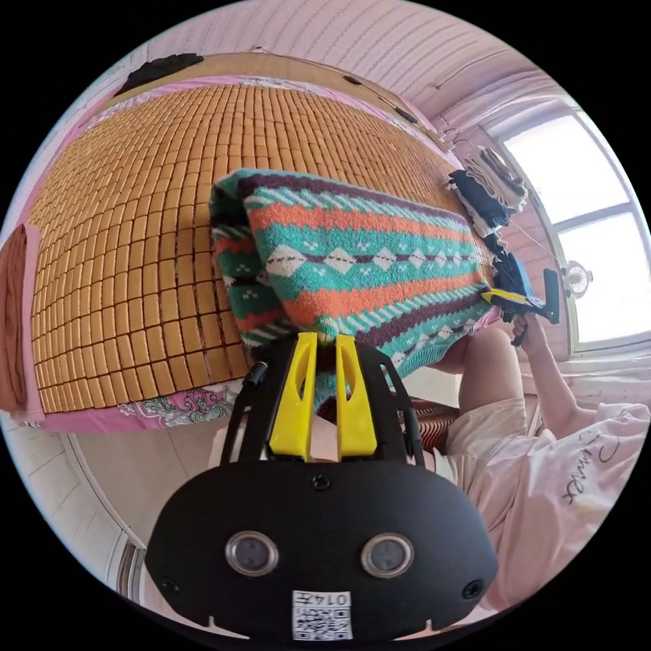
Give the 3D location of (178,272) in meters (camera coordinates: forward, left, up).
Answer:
(0.184, 0.181, 0.072)

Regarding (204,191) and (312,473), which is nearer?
(312,473)

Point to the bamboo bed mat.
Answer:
(135, 237)

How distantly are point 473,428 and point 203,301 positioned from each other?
1.780 feet

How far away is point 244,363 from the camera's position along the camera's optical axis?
0.692 ft

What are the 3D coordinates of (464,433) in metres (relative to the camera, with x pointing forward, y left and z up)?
(0.323, -0.305, -0.226)

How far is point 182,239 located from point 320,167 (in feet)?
0.98

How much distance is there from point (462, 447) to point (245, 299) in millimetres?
477

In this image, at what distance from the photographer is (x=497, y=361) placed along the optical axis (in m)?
0.39

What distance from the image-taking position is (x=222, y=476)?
0.143 feet

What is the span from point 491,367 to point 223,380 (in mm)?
611

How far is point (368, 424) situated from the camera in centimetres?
6.8

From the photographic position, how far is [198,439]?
0.62 m

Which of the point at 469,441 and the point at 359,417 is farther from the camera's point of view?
the point at 469,441

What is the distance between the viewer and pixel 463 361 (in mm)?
570

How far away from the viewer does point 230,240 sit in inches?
7.38

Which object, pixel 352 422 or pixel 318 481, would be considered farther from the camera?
pixel 352 422

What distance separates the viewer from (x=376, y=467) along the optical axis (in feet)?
0.16
